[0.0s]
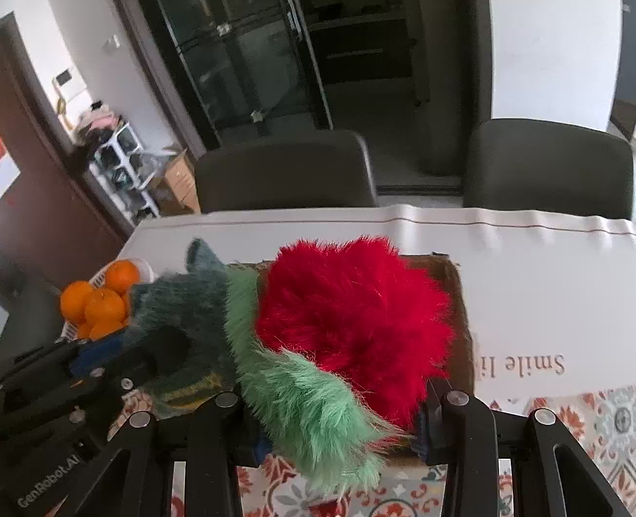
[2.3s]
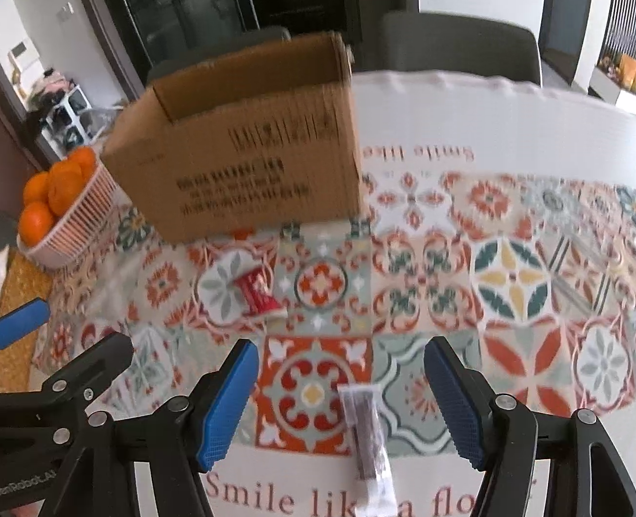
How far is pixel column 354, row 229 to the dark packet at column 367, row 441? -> 19.9 cm
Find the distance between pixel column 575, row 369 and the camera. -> 18.1 cm
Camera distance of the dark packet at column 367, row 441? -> 18.7 cm
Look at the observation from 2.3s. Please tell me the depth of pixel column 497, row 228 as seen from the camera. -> 27.3 cm
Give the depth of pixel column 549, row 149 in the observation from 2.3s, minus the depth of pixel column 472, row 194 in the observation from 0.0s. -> -13.3 cm
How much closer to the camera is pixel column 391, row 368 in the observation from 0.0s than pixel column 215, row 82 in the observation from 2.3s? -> 23.5 cm
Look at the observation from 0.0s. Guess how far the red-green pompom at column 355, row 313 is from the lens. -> 7.5 cm
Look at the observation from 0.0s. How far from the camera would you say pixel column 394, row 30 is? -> 218.9 cm
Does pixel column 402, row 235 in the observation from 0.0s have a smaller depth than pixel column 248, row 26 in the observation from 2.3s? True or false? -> true
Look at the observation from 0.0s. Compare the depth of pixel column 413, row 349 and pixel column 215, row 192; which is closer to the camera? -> pixel column 413, row 349
